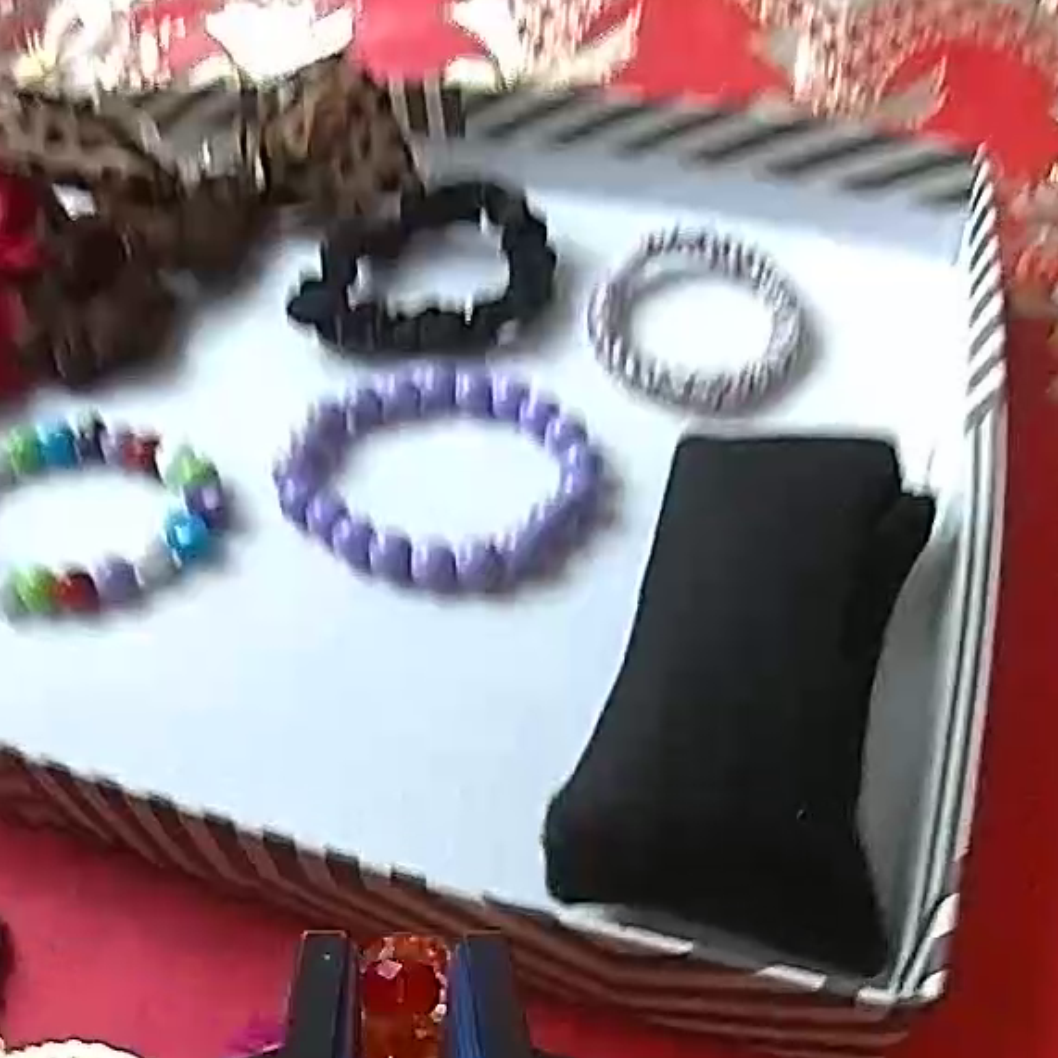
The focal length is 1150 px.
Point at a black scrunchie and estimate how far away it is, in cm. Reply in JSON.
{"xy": [330, 306], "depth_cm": 27.6}
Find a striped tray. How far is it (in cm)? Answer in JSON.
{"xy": [341, 751], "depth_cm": 21.5}
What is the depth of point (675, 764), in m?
0.168
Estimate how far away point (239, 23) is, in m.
0.403
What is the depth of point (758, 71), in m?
0.329
